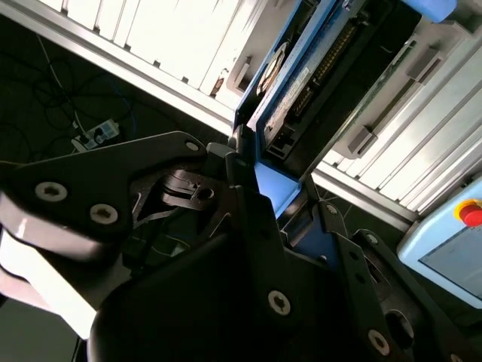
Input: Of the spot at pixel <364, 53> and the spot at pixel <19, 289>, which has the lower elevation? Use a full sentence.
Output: Of the spot at pixel <364, 53> and the spot at pixel <19, 289>, the spot at pixel <364, 53> is lower.
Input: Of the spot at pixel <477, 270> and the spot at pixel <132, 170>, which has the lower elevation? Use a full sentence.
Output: The one that's lower is the spot at pixel <477, 270>.
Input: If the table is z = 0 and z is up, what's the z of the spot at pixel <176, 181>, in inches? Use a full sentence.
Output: Measured up from the table, the spot at pixel <176, 181> is at 11.8 in.
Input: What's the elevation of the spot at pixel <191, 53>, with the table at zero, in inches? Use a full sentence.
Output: Relative to the table, the height of the spot at pixel <191, 53> is 0.0 in.
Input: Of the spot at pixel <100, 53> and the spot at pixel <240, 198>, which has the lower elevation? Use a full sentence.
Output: The one that's lower is the spot at pixel <100, 53>.
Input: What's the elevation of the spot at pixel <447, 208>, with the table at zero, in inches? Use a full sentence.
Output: Relative to the table, the height of the spot at pixel <447, 208> is 1.3 in.
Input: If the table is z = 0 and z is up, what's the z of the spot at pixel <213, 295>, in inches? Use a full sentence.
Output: The spot at pixel <213, 295> is 13.5 in above the table.
